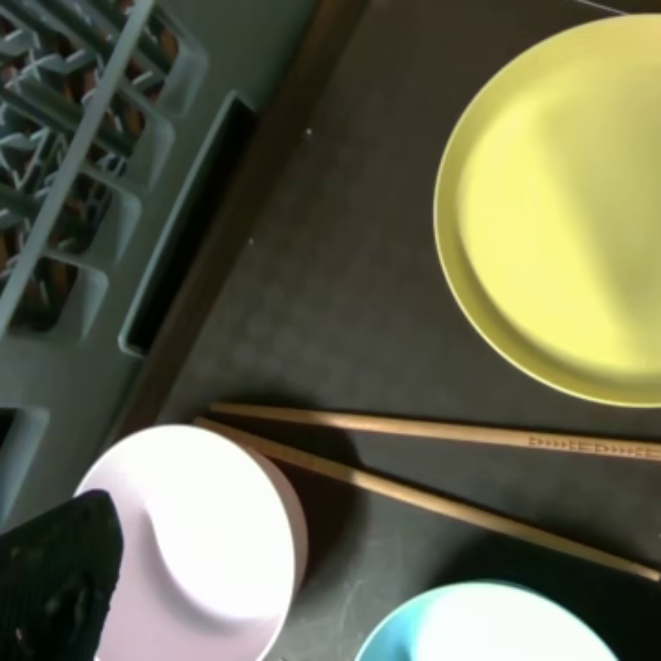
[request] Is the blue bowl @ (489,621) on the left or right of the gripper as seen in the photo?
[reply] right
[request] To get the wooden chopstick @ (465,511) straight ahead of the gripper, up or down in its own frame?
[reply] down
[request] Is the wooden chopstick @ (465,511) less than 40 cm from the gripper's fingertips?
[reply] yes
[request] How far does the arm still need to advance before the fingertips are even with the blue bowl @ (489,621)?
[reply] 11.8 cm
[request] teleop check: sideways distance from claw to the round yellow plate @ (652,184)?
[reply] right 12.3 cm
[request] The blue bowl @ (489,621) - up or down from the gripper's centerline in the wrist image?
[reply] down
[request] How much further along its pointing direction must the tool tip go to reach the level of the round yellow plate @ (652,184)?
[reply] 22.0 cm
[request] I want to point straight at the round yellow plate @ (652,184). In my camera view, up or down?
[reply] up
